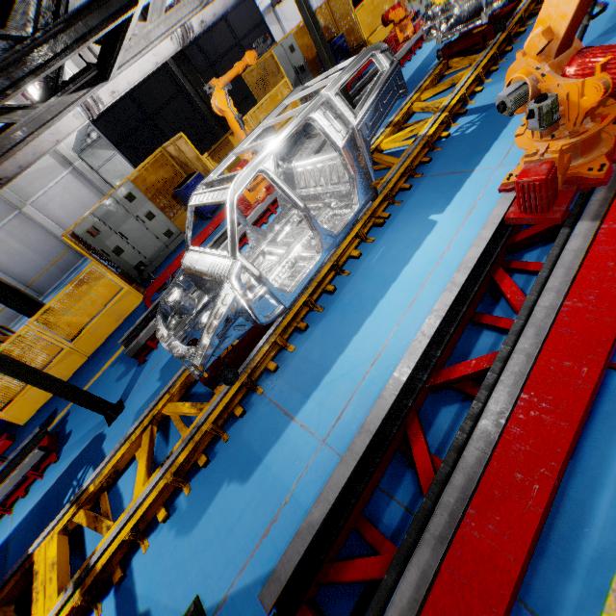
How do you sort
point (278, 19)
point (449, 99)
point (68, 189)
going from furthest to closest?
1. point (278, 19)
2. point (68, 189)
3. point (449, 99)

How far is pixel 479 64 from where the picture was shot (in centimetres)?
564

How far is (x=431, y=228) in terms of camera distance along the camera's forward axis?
12.9ft

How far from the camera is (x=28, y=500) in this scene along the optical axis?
516cm

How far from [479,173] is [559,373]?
10.9ft

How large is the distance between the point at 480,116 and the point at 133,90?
1393 centimetres

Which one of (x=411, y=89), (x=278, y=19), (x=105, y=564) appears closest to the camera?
(x=105, y=564)

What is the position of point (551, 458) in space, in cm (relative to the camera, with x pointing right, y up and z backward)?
(119, -74, -150)

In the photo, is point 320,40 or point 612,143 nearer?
point 612,143

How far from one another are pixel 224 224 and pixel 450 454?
8183mm

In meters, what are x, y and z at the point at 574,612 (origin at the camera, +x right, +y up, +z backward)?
(1.35, -1.55, -1.56)

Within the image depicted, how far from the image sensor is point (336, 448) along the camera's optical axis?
2.79m

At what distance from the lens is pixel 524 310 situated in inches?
91.9

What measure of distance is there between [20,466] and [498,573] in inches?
277

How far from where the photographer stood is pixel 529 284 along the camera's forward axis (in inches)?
109

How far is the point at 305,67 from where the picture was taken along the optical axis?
11547 millimetres

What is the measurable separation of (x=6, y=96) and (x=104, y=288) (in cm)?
619

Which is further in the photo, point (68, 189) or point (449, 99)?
point (68, 189)

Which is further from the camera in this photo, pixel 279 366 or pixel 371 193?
pixel 371 193

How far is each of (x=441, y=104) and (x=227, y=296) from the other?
5398 mm

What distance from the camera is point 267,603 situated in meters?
1.98

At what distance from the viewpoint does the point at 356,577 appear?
1.99 m

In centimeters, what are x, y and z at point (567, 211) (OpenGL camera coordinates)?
(223, 83, -265)
